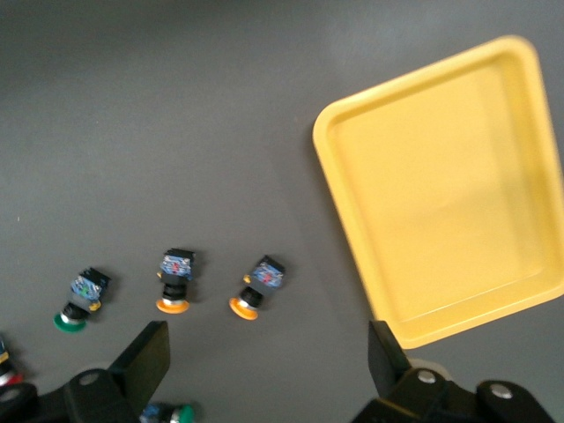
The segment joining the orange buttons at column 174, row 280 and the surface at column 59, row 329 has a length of sixteen centimetres.
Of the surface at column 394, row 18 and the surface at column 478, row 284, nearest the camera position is the surface at column 394, row 18.
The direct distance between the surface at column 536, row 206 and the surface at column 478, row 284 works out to thirteen centimetres.
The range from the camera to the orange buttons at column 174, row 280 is forty-three centimetres.
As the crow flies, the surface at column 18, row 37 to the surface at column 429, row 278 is fifty-nine centimetres.
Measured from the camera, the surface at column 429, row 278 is forty-six centimetres away.
